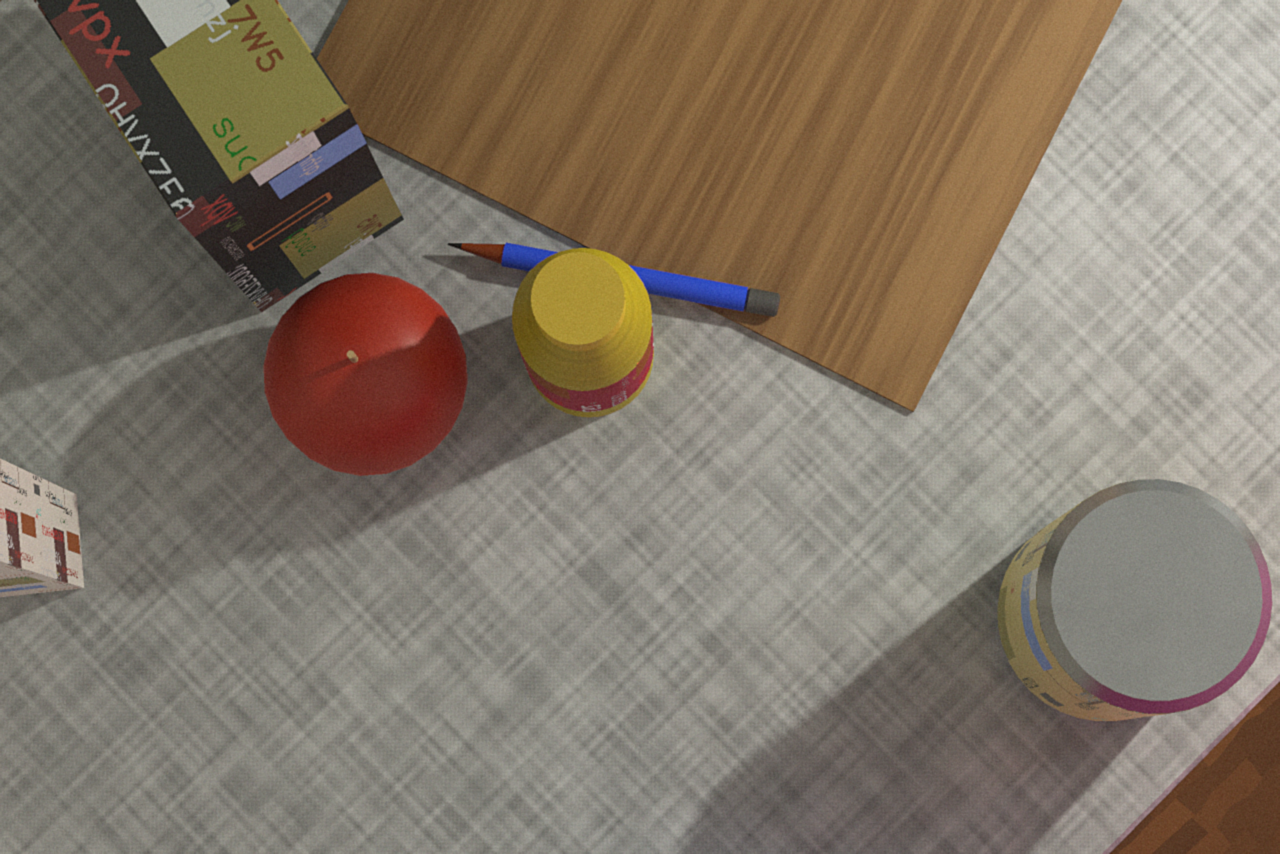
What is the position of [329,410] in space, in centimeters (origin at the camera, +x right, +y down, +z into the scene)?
(-10.5, -0.6, 87.5)

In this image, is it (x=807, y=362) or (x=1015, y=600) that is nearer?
(x=1015, y=600)

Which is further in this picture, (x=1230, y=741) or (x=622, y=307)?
(x=1230, y=741)

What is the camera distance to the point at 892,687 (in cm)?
92.1

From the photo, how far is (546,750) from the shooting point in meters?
0.92

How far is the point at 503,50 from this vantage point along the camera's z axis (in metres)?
0.95

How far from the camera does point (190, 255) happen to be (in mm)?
945

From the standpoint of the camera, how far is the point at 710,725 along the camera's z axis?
0.92 metres

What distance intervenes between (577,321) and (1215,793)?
0.96 m

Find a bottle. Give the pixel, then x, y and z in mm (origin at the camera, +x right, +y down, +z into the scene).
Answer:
(584, 331), at (-18, -30, 829)

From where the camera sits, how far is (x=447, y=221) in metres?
0.95

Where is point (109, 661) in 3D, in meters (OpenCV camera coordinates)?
(-0.189, 0.083, 0.926)

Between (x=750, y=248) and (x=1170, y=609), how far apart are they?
0.22m

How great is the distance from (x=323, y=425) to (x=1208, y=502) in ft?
0.96

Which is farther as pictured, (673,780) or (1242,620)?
(673,780)

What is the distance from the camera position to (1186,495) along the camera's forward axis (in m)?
0.82

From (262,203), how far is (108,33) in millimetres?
72

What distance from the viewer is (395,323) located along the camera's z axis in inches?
34.60
